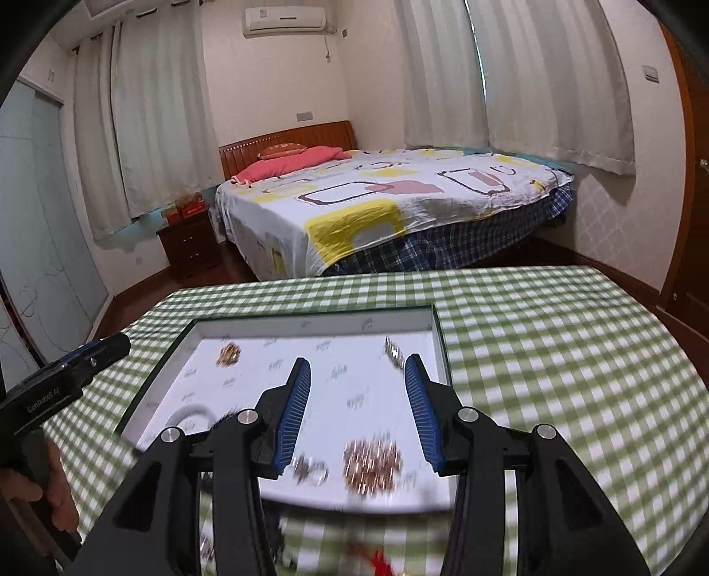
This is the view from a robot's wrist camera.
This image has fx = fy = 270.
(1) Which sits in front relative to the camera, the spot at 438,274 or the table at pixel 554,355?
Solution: the table at pixel 554,355
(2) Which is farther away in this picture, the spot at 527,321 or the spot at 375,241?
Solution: the spot at 375,241
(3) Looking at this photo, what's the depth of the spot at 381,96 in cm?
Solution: about 194.3 cm
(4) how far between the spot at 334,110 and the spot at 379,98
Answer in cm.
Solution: about 60.4 cm
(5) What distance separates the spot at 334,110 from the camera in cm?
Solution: about 235.5 cm
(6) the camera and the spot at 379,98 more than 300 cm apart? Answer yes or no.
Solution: no
